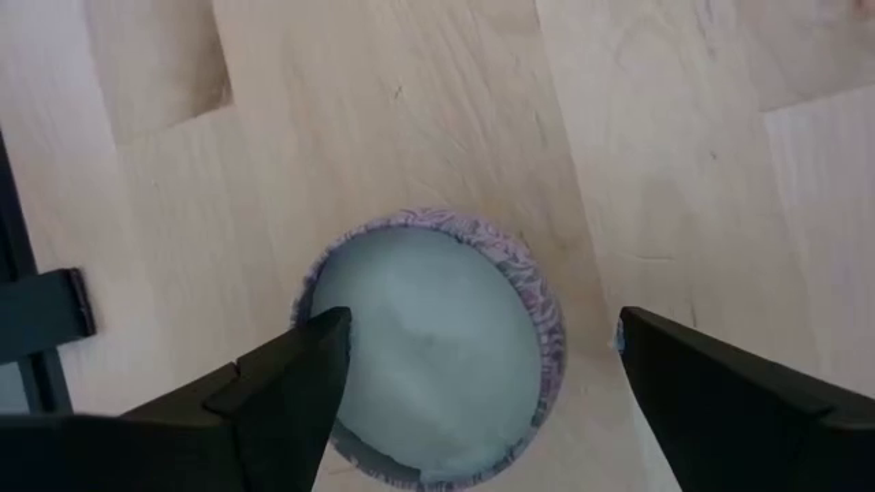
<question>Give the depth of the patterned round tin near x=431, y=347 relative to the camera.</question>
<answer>9.5 cm from the camera.</answer>
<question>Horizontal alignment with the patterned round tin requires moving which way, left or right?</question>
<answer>That's left.</answer>
